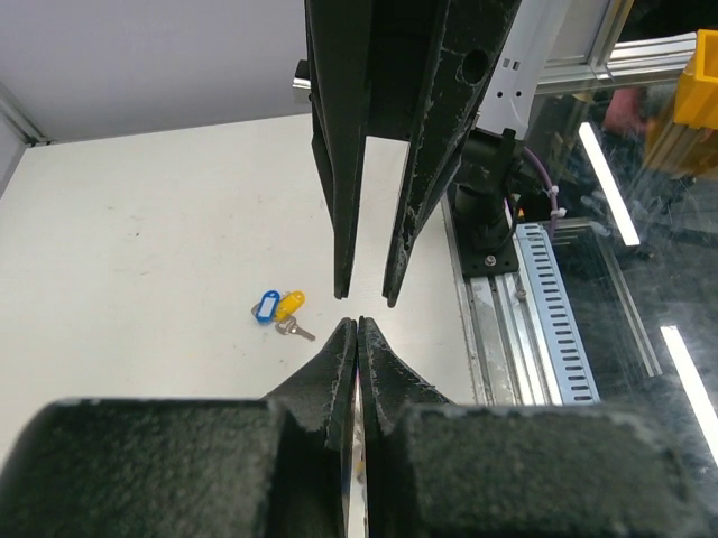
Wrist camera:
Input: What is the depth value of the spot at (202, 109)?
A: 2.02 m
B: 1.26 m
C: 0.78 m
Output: C
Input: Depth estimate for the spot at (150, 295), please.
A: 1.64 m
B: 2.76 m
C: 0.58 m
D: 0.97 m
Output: C
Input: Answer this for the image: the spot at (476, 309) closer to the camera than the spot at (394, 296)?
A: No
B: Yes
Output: A
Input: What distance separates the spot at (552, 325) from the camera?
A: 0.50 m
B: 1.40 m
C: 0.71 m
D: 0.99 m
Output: A
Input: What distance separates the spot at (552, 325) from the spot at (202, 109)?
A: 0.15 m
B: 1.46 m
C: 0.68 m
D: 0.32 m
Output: C
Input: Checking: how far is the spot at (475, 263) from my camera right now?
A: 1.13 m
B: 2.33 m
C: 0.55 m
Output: C
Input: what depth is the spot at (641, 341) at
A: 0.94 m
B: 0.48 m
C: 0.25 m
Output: B
